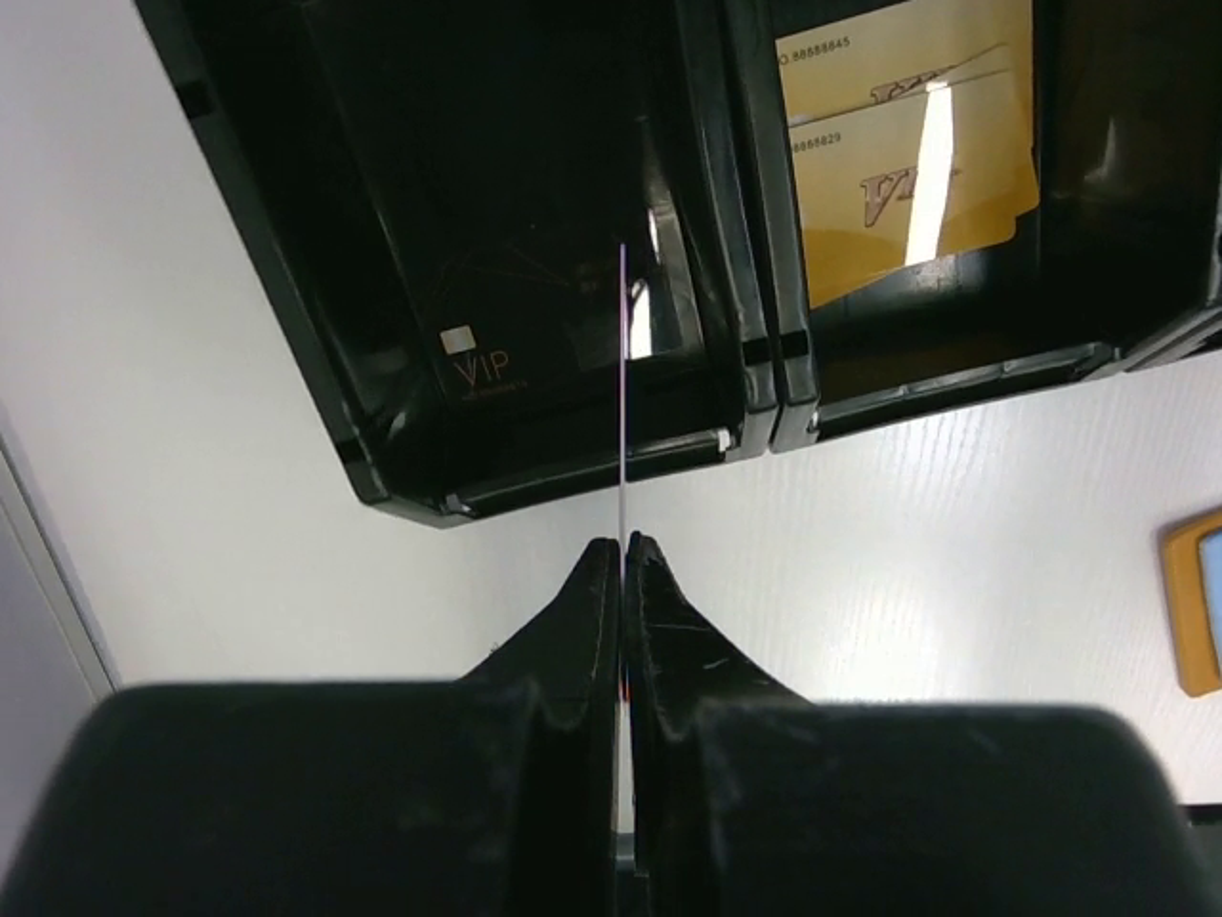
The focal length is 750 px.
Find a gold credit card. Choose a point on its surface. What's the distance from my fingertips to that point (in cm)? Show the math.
Where the fingertips would meet: pixel (625, 556), depth ≈ 14.9 cm
Gold credit card: pixel (909, 180), depth ≈ 24.4 cm
Ahead = object depth - fingertip depth = 24.4 - 14.9 = 9.5 cm
Right of the fingertips ≈ 9.4 cm
Down from the fingertips ≈ -11.1 cm
Distance = √(ahead² + right² + down²) = √(9.5² + 9.4² + (-11.1)²) = 17.4 cm
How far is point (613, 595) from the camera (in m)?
0.109
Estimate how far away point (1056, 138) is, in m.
0.236
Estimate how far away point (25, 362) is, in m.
0.270
